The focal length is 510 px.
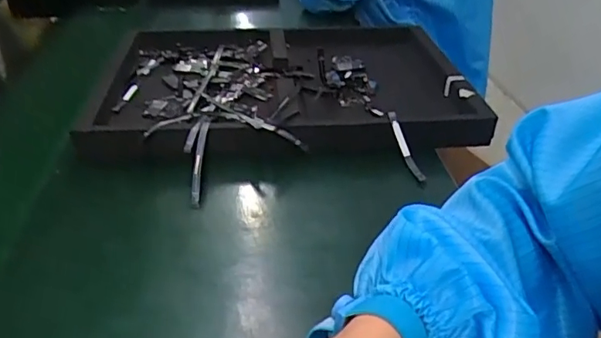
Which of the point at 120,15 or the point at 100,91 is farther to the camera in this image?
the point at 120,15

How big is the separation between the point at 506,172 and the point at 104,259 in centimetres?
32.5

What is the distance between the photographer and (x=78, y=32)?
1.067m

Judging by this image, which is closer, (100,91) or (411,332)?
(411,332)

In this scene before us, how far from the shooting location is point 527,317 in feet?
0.882

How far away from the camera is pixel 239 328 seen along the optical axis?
35.2 cm

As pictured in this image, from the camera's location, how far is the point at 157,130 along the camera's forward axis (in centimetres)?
50.0

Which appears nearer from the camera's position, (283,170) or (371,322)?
(371,322)

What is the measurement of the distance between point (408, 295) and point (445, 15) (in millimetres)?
728

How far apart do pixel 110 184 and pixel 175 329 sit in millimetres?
181

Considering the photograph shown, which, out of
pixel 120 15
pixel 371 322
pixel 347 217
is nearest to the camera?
pixel 371 322

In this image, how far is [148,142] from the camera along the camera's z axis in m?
0.496

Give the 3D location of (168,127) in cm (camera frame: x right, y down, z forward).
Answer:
(-13.1, -4.1, 50.4)

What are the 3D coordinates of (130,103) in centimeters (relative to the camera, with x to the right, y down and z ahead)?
(-20.4, -7.8, 61.2)

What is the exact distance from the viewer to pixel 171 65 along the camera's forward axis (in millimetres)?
704

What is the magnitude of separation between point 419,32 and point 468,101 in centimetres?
24.5

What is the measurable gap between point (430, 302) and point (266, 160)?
0.861 ft

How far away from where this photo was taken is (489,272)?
0.276m

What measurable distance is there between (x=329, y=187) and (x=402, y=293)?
23.1 cm

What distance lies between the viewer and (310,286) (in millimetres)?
382

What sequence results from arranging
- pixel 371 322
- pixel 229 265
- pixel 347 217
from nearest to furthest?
pixel 371 322, pixel 229 265, pixel 347 217

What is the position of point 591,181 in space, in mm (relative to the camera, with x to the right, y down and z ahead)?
(153, 7, 269)

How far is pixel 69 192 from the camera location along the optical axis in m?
0.470
